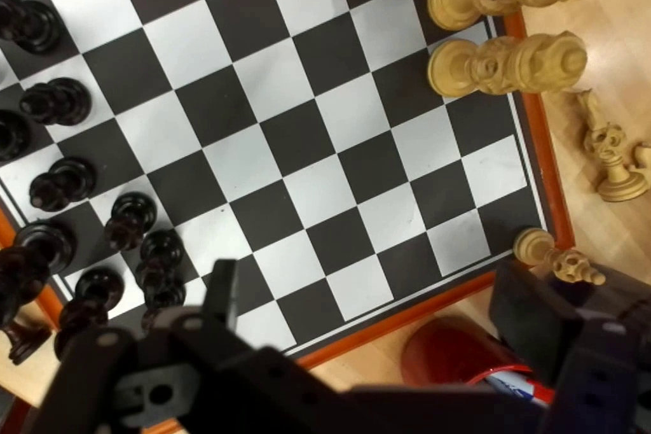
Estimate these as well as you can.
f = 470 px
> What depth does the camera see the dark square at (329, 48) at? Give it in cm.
29.2
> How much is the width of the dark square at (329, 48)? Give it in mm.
38
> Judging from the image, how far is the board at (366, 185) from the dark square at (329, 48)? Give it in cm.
9.2
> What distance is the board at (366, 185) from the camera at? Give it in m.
0.319
